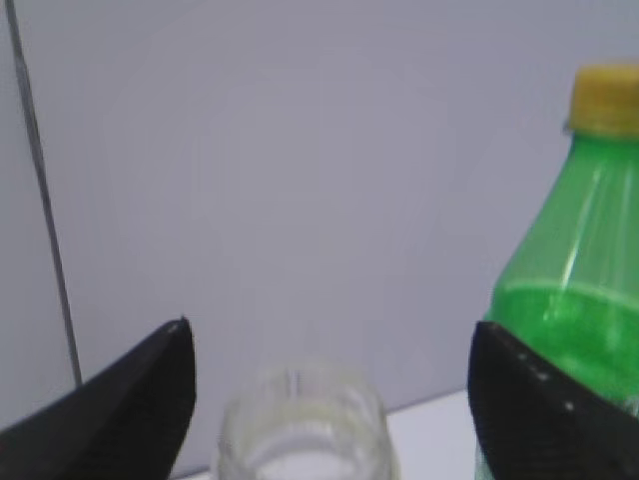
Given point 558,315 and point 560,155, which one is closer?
point 558,315

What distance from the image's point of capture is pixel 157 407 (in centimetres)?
9.7

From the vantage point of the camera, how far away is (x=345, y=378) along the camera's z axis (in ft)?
1.116

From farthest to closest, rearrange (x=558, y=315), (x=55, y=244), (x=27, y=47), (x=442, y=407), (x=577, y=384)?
1. (x=442, y=407)
2. (x=55, y=244)
3. (x=27, y=47)
4. (x=558, y=315)
5. (x=577, y=384)

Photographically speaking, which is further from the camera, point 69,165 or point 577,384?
point 69,165

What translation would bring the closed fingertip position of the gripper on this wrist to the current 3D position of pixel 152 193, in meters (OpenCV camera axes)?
(-0.089, -0.051, 0.133)

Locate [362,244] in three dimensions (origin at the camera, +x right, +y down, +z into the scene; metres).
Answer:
(0.027, 0.013, 0.309)

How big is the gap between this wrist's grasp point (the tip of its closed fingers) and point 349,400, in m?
0.243

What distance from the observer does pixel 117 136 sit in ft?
0.784

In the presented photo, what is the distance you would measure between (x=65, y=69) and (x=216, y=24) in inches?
2.87

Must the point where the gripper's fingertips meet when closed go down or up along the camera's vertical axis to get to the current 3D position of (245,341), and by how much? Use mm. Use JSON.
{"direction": "down", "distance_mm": 37}

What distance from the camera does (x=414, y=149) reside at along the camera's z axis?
11.84 inches

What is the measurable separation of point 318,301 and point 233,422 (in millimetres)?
94

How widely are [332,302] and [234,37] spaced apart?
6.60 inches

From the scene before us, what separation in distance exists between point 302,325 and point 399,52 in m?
0.175

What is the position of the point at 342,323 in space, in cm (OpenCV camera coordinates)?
(1.5, 6.6, 32.5)

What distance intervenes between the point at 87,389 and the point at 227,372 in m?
0.229

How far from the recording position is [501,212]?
0.343 meters

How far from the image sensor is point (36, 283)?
247 millimetres

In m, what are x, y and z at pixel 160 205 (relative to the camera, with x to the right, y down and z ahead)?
(-0.083, -0.009, 0.256)

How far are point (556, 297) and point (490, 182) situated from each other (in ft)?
0.596

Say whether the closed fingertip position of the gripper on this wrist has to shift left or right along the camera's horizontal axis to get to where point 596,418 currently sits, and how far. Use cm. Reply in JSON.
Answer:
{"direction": "right", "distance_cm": 4.0}

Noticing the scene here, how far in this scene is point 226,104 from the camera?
0.254m

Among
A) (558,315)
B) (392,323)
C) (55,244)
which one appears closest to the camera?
(558,315)

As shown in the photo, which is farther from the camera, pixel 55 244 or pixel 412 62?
pixel 412 62

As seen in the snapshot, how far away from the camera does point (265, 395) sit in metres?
0.319

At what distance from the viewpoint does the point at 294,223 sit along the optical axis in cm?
28.7
